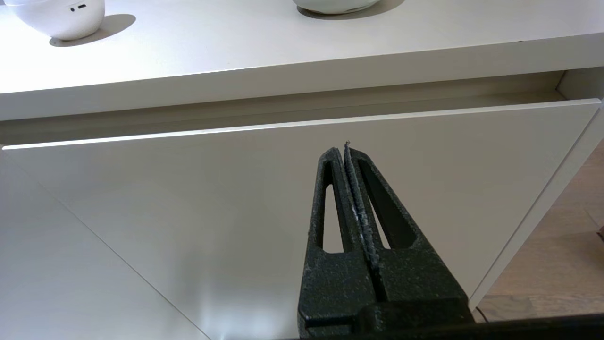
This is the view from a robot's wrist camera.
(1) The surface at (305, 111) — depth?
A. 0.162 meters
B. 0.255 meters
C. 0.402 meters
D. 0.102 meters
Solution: B
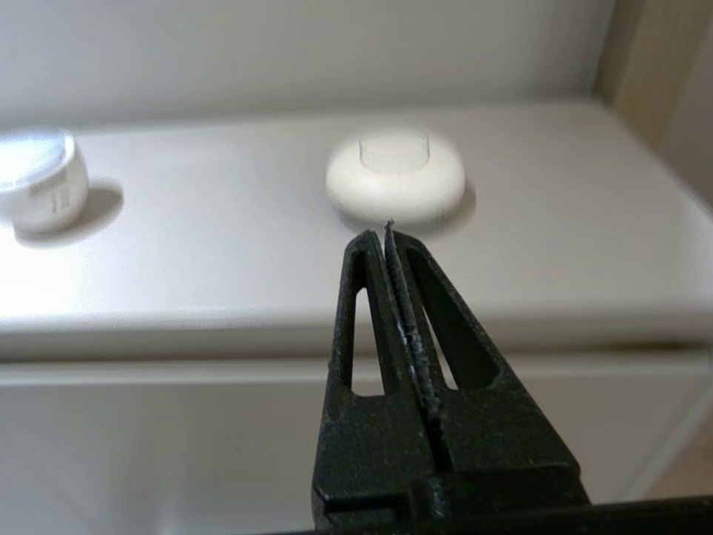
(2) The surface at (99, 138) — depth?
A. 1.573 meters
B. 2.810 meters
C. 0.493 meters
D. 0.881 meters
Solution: C
